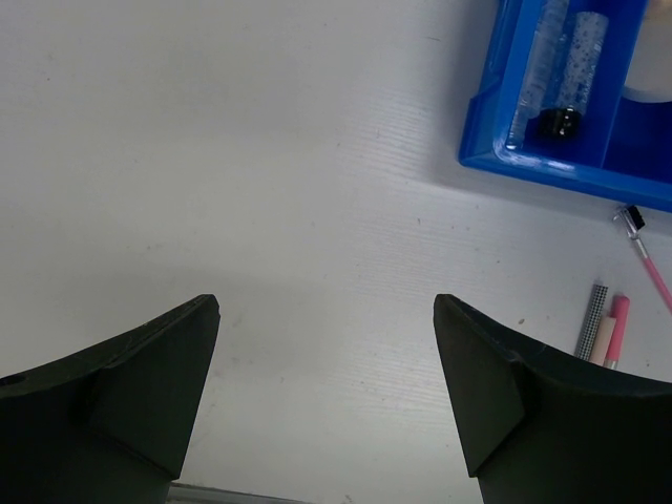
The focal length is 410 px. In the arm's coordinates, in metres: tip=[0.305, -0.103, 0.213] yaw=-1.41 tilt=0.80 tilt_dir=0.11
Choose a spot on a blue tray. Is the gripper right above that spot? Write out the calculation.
Blue tray: pixel (620, 160)
Where the gripper would land: (319, 255)
Error right in the picture ~ 0.257 m
Error up in the picture ~ 0.080 m
Picture right, in the arm's axes = (cos(yaw), sin(yaw)) = (cos(-1.41), sin(-1.41)) = (0.160, -0.987)
Picture up, in the arm's axes = (-sin(yaw), cos(yaw)) = (0.987, 0.160)
Move = error right * picture right + error up * picture up = 0.257 * (0.160, -0.987) + 0.080 * (0.987, 0.160) = (0.120, -0.241) m
New position = tip + move = (0.305, -0.103) + (0.120, -0.241) = (0.425, -0.344) m
Length of the move = sqrt(0.120**2 + (-0.241)**2) = 0.269 m
Lined up (within 0.02 m)? 0.269 >= 0.02, so no
